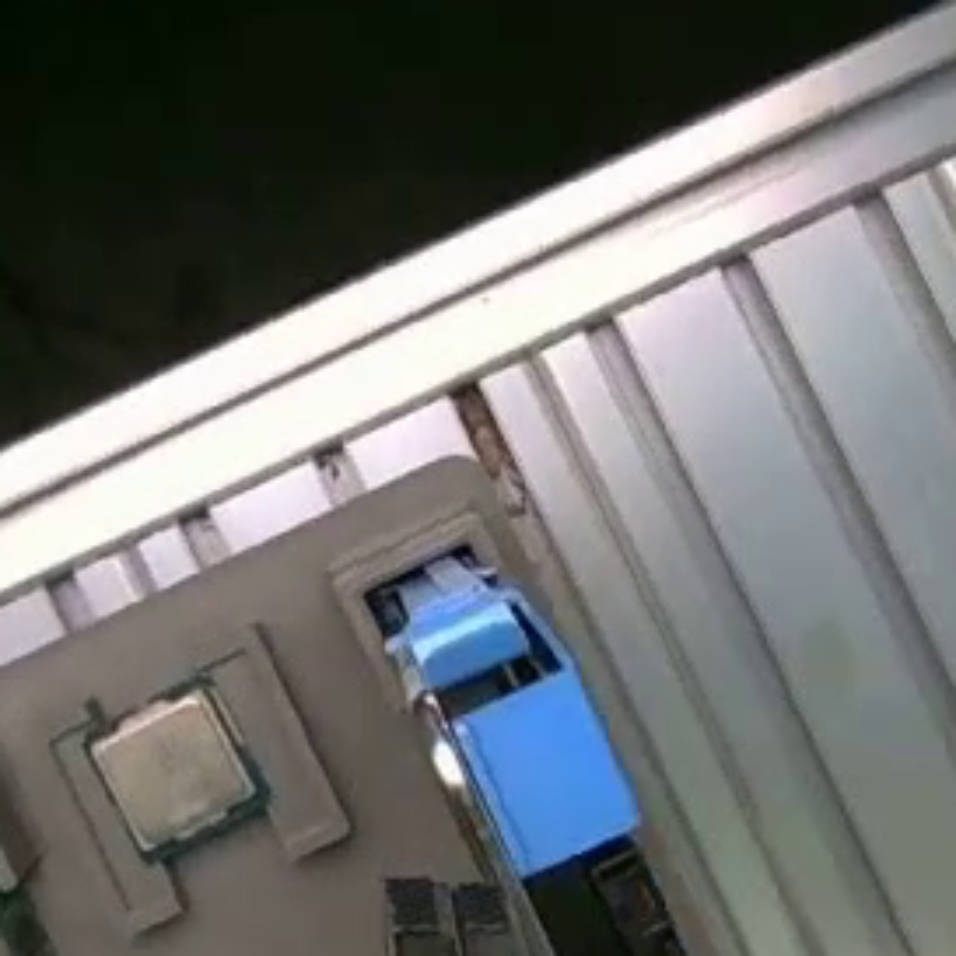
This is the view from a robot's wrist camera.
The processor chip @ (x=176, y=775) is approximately 3.4 cm in width.
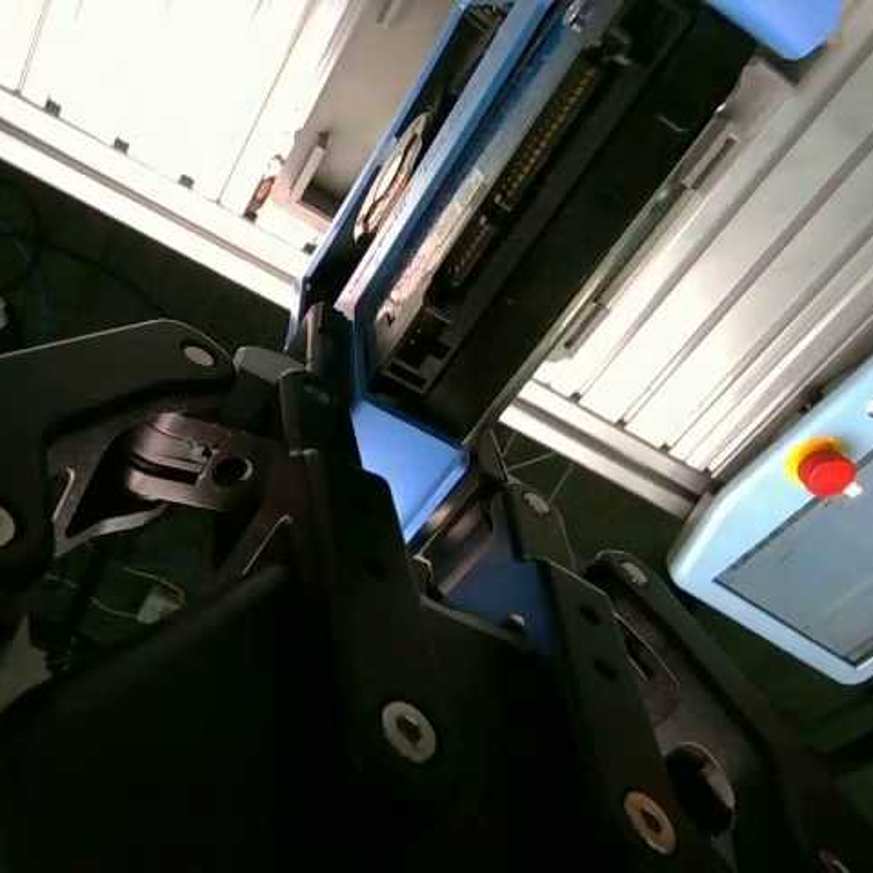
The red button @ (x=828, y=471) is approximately 3.0 cm in width.
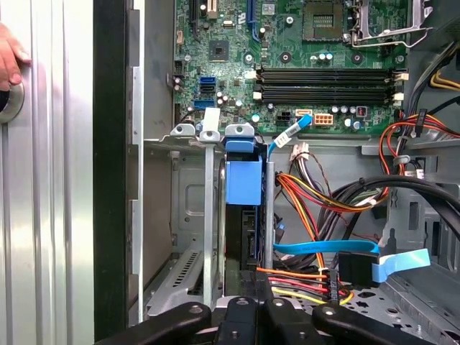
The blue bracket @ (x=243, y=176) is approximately 2.1 cm in width.
